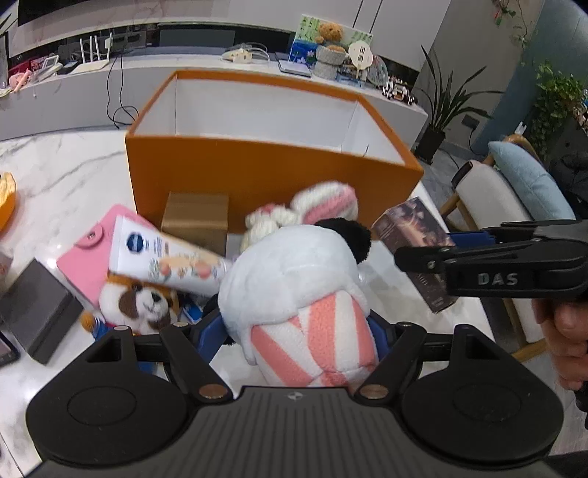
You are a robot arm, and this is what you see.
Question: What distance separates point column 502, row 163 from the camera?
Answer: 675 millimeters

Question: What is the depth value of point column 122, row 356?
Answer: 69 millimeters

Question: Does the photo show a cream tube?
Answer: yep

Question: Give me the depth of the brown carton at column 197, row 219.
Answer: 222 millimeters

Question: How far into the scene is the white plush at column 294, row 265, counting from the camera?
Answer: 112 millimeters

